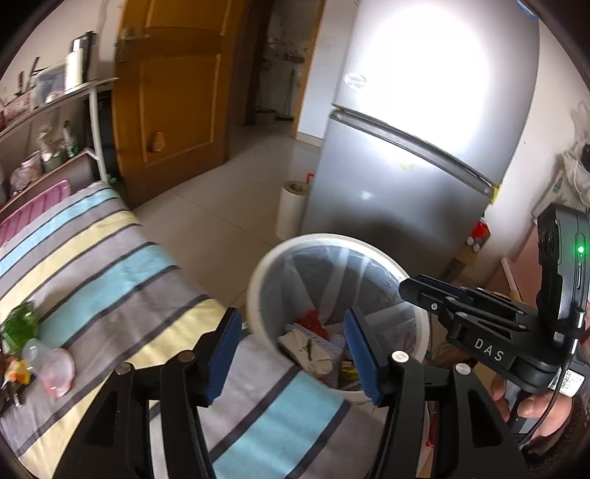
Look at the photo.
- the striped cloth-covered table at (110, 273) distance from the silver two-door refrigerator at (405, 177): 597 mm.
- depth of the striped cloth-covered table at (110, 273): 182 mm.
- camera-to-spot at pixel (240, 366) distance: 154 mm.
